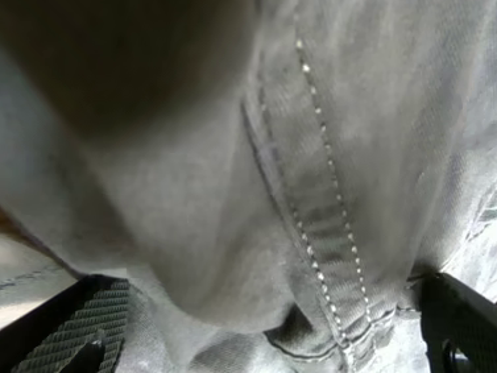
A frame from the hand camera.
<question>from the fingertips, is the grey cloth at (290, 100) under 20 mm away</question>
<answer>Nope</answer>
